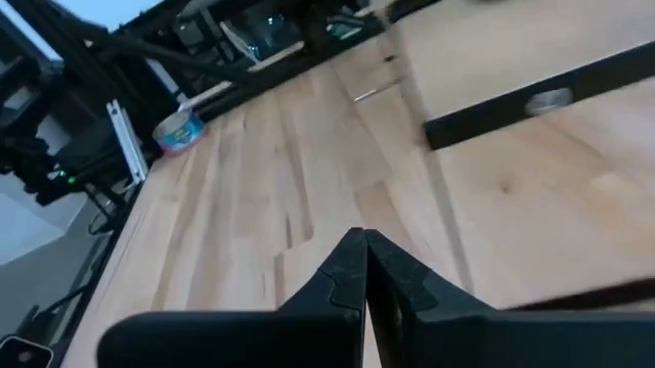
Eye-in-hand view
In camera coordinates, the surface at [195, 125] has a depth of 22 inches.
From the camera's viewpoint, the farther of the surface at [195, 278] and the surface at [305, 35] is the surface at [305, 35].
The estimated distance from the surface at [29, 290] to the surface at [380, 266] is 108 inches.
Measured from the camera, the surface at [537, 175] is 10 inches away.
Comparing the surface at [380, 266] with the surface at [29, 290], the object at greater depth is the surface at [29, 290].
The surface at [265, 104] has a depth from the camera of 22 inches.
